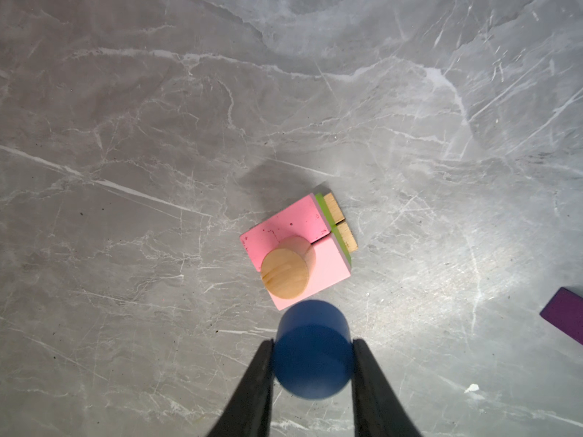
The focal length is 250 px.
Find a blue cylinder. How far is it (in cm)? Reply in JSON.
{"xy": [313, 354], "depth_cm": 8.6}
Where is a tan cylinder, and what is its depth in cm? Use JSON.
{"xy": [289, 261], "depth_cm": 14.1}
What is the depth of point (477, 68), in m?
0.192
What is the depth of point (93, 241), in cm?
26.7
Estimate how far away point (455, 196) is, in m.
0.207
